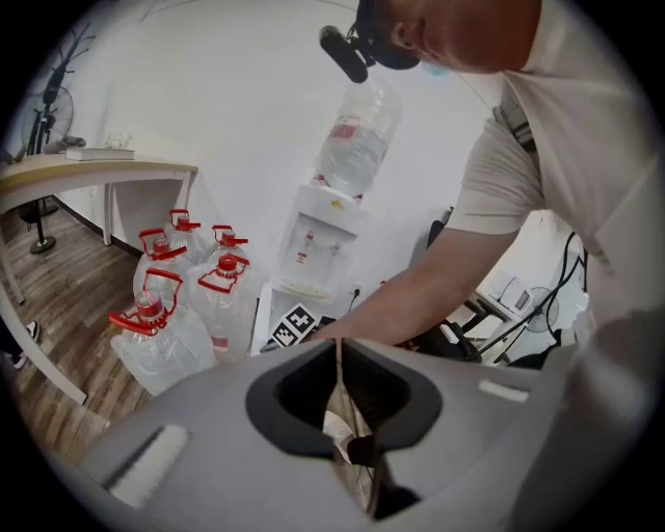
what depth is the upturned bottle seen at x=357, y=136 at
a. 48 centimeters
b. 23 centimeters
a
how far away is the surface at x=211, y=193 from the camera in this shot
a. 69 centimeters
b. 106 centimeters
a
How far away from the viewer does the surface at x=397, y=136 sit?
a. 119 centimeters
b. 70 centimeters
b
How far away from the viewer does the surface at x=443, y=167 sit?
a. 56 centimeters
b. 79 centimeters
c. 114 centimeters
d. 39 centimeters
b
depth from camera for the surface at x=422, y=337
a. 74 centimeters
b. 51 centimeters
a
